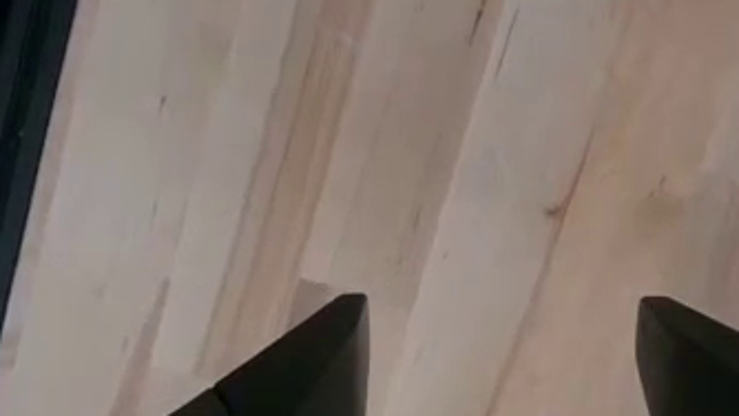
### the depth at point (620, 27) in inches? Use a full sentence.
The distance from the camera to point (620, 27) is 10.0 inches.

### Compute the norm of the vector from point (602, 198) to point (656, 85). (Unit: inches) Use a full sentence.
A straight line from point (602, 198) to point (656, 85) would be 1.8 inches long.

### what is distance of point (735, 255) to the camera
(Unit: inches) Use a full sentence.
Point (735, 255) has a depth from the camera of 10.5 inches.

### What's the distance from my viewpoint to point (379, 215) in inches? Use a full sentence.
Point (379, 215) appears at a camera distance of 10.5 inches.

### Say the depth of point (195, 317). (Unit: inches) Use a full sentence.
The camera sees point (195, 317) at a depth of 10.8 inches.

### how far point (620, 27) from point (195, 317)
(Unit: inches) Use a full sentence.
Going straight from point (620, 27) to point (195, 317) covers 7.4 inches.

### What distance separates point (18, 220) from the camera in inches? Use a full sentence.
From the lens, point (18, 220) is about 10.7 inches away.

